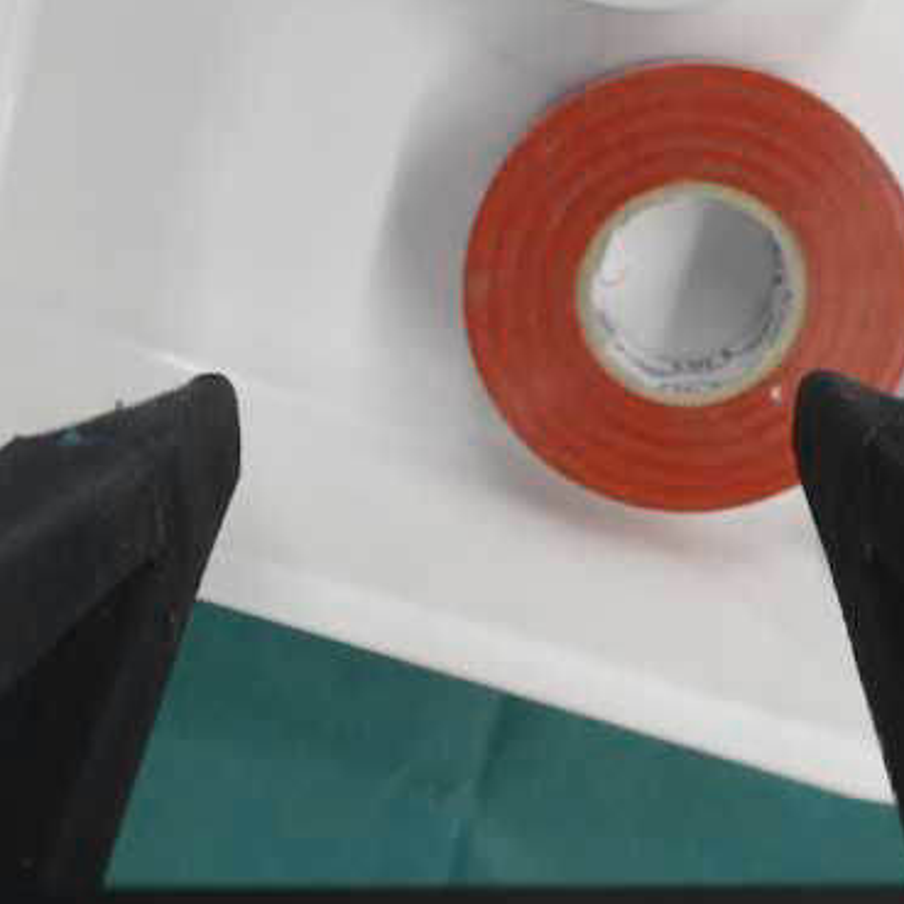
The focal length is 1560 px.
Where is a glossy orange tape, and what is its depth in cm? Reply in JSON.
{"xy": [635, 133], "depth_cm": 24.5}
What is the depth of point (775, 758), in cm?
24.5
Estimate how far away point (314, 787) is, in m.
0.294
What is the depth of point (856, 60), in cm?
25.9
